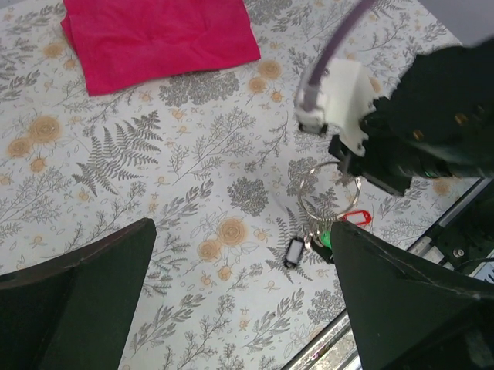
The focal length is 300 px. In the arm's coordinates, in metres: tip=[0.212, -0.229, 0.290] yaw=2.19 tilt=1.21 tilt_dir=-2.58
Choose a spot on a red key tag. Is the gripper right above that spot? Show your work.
Red key tag: at (359, 217)
Going straight down, the gripper lands at: (214, 268)
Error right in the image ≈ 0.217 m
Error up in the image ≈ 0.077 m
Image right, in the arm's axes = (cos(yaw), sin(yaw)) = (cos(2.19), sin(2.19)) = (-0.580, 0.814)
Image up, in the arm's axes = (-sin(yaw), cos(yaw)) = (-0.814, -0.580)
Move = error right × image right + error up × image up = 0.217 × (-0.580, 0.814) + 0.077 × (-0.814, -0.580) = (-0.189, 0.132) m
New position = tip + move = (0.212, -0.229) + (-0.189, 0.132) = (0.023, -0.097) m
Length of the move = √((-0.189)² + 0.132²) = 0.231 m
Lined up (within 0.02 m)? 0.231 ≥ 0.02, so no
